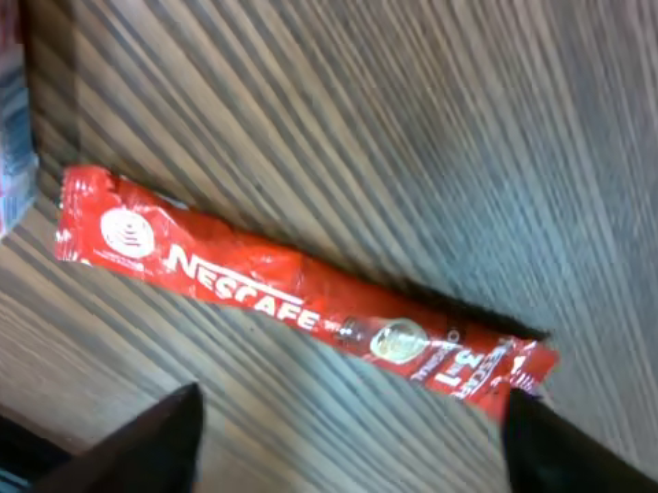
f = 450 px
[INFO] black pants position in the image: Black pants not found.
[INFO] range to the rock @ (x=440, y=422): Rock not visible.
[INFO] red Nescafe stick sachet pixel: (x=302, y=296)
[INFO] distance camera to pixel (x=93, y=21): 100 mm.
